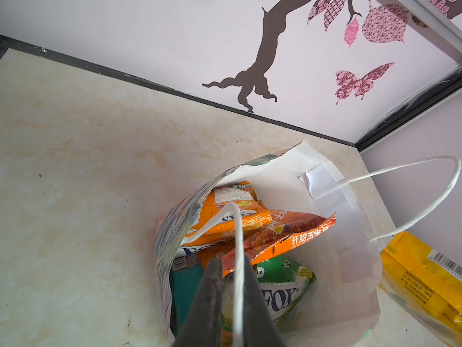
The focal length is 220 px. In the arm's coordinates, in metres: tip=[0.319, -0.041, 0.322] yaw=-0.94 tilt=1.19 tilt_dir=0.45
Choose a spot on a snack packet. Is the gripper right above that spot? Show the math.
Snack packet: at (256, 216)
Where the gripper would land: (166, 302)
Offset right in the image ~ 0.071 m
Offset up in the image ~ 0.066 m
Image right, in the arm's axes = (cos(yaw), sin(yaw)) = (cos(-0.94), sin(-0.94)) = (0.590, -0.808)
Image up, in the arm's axes = (-sin(yaw), cos(yaw)) = (0.808, 0.590)
Move = offset right * image right + offset up * image up = 0.071 * (0.590, -0.808) + 0.066 * (0.808, 0.590) = (0.095, -0.018) m
New position = tip + move = (0.319, -0.041) + (0.095, -0.018) = (0.414, -0.059) m
Length of the move = sqrt(0.095**2 + (-0.018)**2) = 0.097 m
Lined up (within 0.02 m)? 0.097 >= 0.02, so no
